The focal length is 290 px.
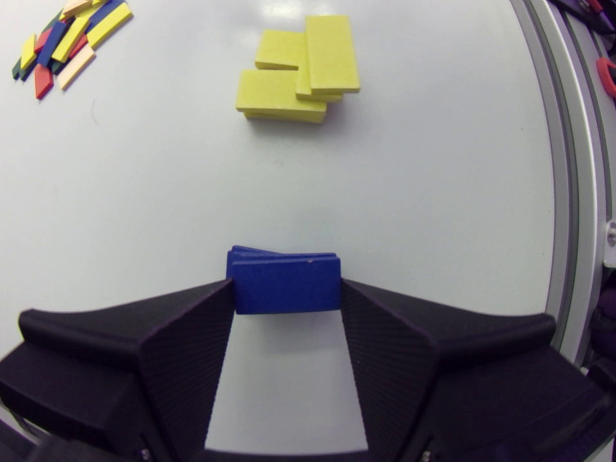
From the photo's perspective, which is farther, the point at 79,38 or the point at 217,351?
the point at 79,38

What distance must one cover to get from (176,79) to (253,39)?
5.3cm

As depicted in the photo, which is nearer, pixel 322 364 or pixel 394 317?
pixel 394 317

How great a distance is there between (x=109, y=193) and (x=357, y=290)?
15.2 cm

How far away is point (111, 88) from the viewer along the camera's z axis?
14.7 cm

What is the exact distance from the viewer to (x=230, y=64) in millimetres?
145

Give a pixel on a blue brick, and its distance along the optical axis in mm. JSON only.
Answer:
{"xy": [283, 284], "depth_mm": 142}

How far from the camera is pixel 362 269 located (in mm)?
145

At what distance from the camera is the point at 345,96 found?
0.144 m

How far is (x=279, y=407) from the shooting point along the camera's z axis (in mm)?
147

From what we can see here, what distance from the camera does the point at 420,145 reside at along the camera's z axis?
0.470 ft

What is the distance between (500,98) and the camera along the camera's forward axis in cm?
14.1

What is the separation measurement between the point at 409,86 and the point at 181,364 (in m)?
0.167

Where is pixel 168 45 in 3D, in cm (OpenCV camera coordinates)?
(-8.9, -12.0, 14.5)

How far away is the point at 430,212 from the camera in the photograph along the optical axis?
144mm

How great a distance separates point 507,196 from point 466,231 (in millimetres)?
37

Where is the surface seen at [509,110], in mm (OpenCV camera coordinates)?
(131, -73, 141)

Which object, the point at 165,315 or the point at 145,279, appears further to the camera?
the point at 145,279
